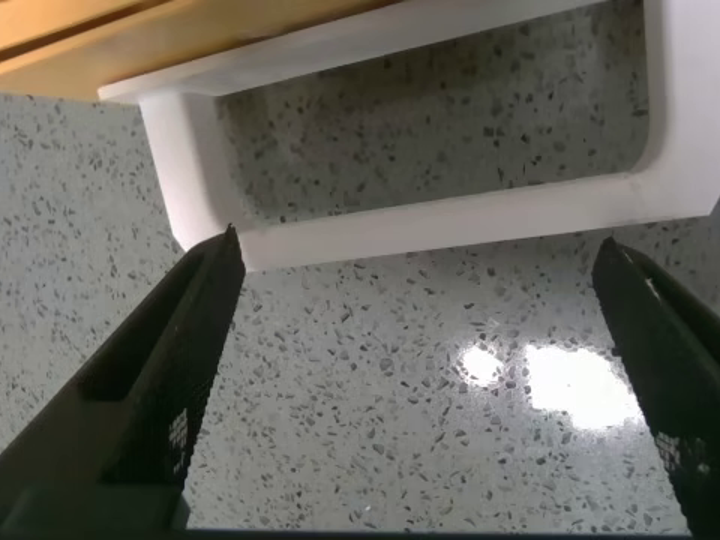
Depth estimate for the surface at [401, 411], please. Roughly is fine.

about 182 mm

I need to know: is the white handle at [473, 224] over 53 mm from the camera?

yes

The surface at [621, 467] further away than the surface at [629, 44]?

yes

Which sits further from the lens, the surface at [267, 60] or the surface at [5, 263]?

the surface at [5, 263]

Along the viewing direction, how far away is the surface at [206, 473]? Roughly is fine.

about 218 mm

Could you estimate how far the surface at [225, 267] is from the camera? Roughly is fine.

about 115 mm

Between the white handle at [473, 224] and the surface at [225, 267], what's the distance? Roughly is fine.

about 60 mm

